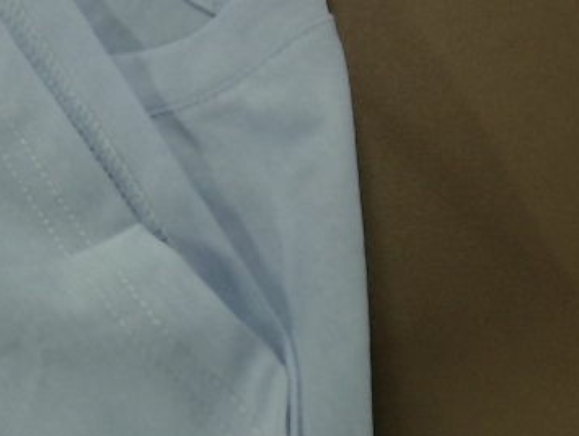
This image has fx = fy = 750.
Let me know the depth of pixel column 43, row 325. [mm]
185 mm from the camera.
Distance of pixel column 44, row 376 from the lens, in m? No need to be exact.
Approximately 0.19 m.
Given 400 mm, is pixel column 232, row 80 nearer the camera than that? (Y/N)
Y
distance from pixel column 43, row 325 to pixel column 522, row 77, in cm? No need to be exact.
Just about 13 cm.
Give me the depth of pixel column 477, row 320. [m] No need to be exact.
Estimated at 0.19 m.
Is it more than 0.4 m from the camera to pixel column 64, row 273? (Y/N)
N
